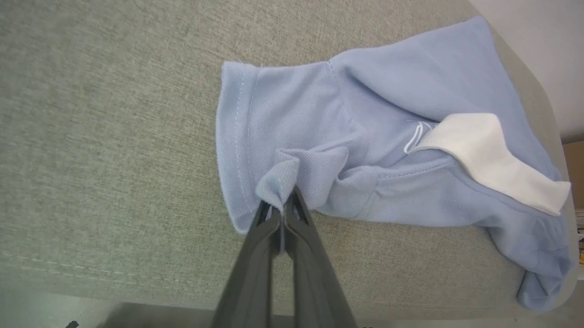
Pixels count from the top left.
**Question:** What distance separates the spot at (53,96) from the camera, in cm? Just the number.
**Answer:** 10.2

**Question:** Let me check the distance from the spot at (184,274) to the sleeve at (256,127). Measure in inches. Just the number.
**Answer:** 3.7

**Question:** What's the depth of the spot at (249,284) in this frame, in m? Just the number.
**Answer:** 0.057

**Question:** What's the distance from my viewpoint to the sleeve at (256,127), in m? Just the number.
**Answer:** 0.132

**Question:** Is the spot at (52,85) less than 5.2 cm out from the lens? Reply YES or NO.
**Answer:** NO

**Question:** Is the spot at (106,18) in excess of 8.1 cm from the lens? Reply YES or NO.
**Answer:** YES

